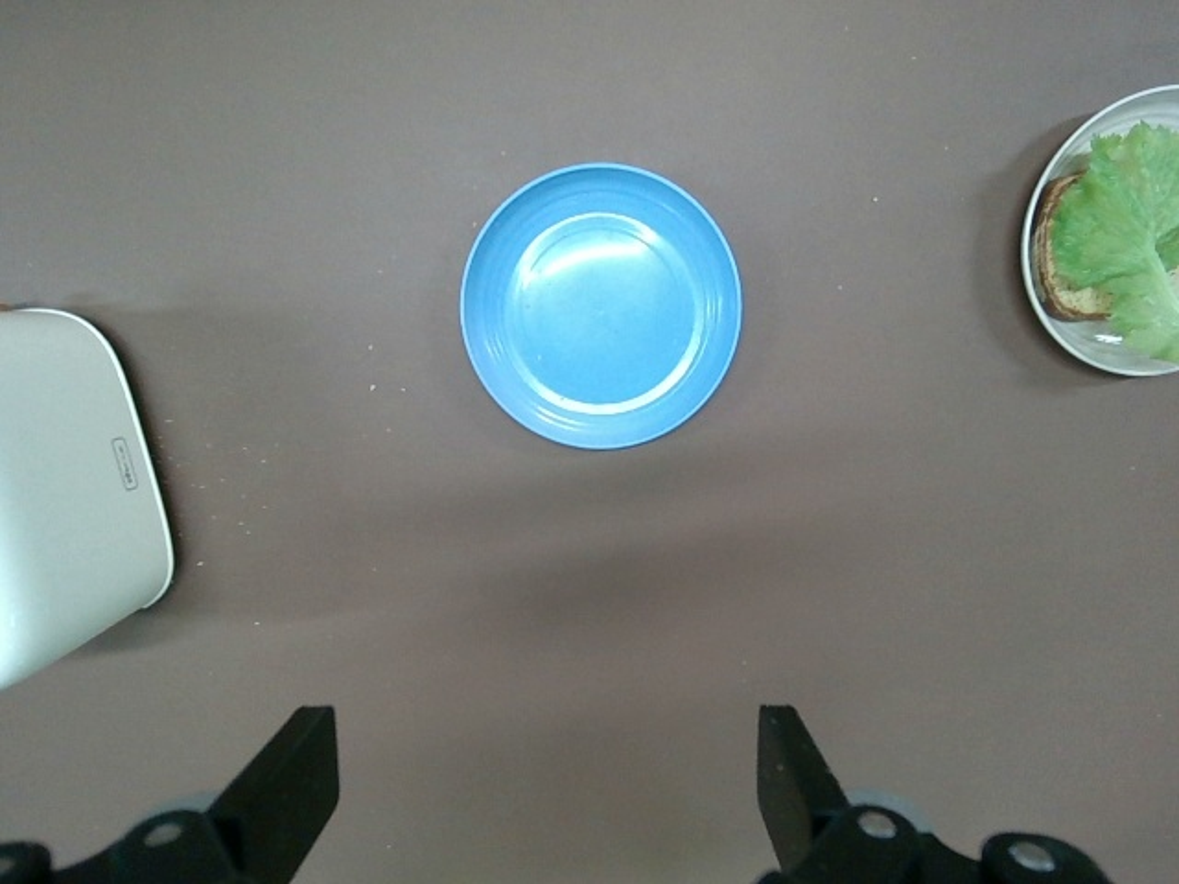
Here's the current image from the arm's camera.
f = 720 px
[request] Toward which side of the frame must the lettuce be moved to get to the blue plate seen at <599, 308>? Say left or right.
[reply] left
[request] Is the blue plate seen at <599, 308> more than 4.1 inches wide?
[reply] yes
